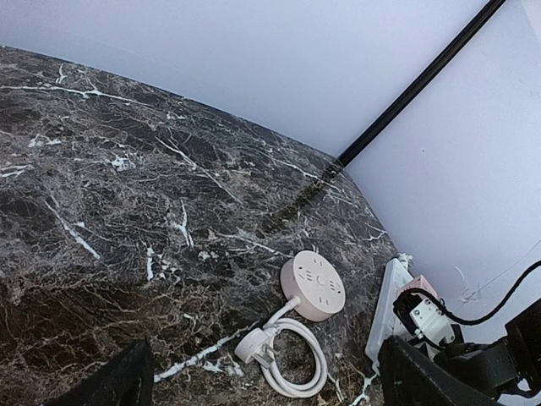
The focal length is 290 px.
Which of these two is further from the camera: the white plug seen at column 254, row 345, the spot at column 412, row 369? Tell me briefly.
I'd go with the white plug seen at column 254, row 345.
What's the camera depth reading for the spot at column 199, row 367? Tell me briefly.
I'd say 23.6 cm.
What is the distance between the camera and the spot at column 418, row 56? Tell me briefly.
That's 71.9 cm.
Which is at less depth: the spot at column 339, row 68 or the spot at column 216, row 365? Tell me briefly.
Closer: the spot at column 216, row 365
